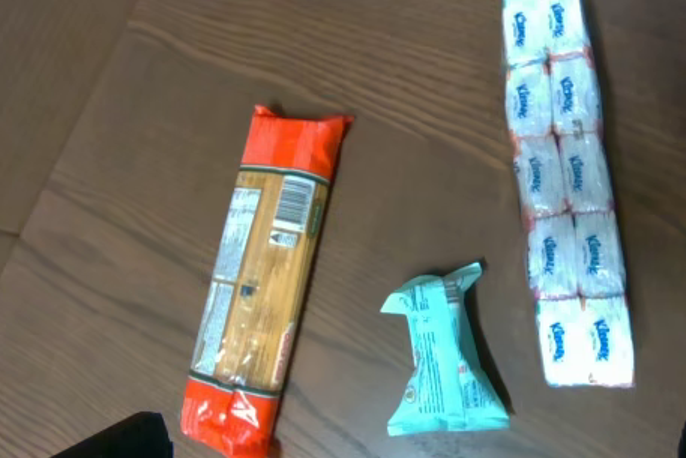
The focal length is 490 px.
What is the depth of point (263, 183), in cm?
41.0
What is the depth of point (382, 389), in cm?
39.1
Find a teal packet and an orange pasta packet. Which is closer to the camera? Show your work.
Teal packet: pixel (452, 403), depth ~ 34.1 cm
Orange pasta packet: pixel (278, 201), depth ~ 40.3 cm
Comparison: 34.1 < 40.3
Closer to the camera: teal packet
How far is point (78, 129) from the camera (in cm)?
52.0
